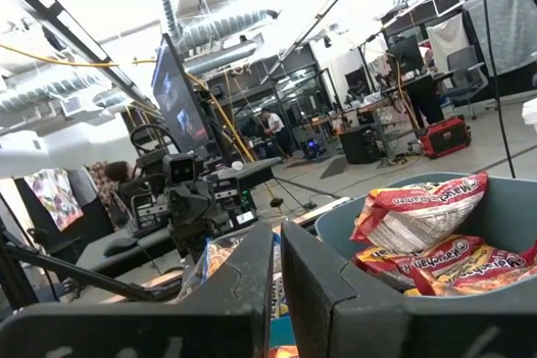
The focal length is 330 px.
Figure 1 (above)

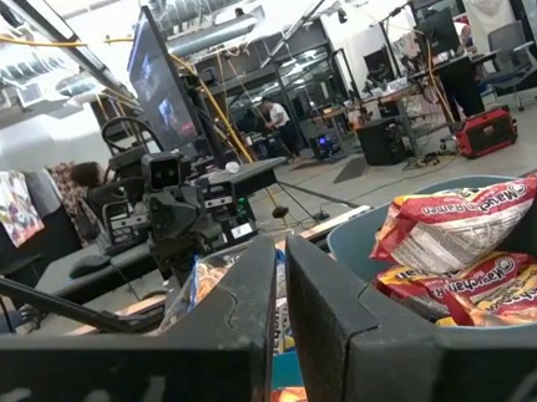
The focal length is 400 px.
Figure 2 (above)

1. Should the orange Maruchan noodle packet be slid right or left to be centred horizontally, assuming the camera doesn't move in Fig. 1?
Left.
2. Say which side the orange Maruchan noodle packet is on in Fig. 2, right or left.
Right.
